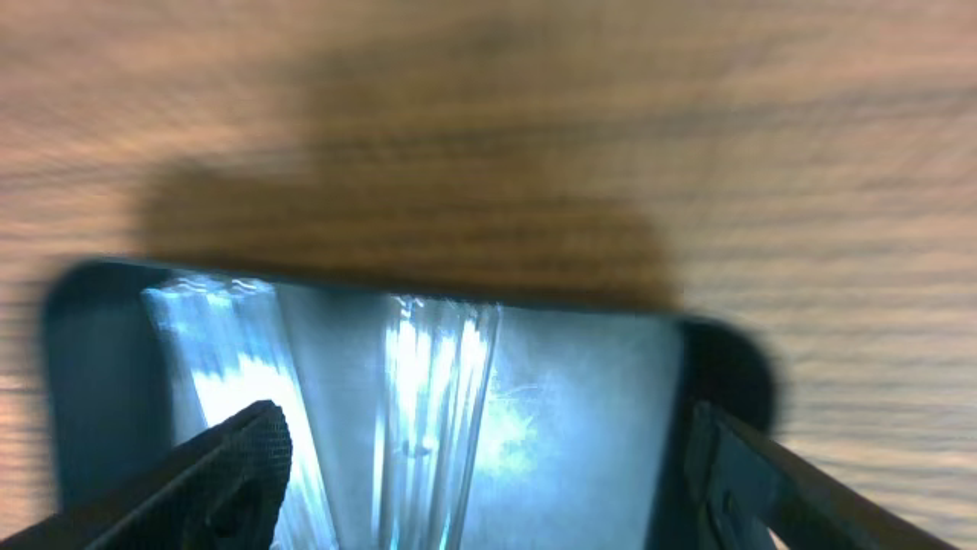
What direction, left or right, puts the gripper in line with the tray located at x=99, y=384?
left
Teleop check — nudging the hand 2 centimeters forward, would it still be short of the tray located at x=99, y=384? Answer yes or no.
yes
